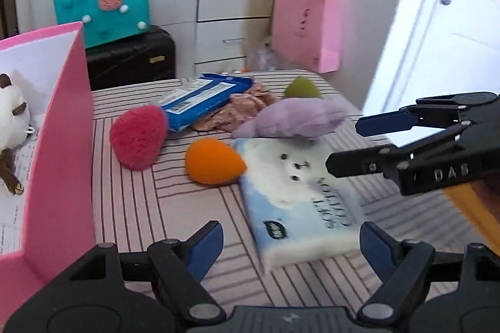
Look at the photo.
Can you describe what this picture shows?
Black gripper jaws with blue pads reach over a striped surface holding a soft-looking pack with a white fluffy animal on it, some colourful soft-looking items and a blue-and-white packet, with a pink box at the left.

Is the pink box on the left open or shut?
Open

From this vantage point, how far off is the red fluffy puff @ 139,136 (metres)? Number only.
0.234

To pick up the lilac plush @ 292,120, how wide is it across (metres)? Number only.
0.040

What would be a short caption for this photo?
Robot gripper over a cluttered striped surface

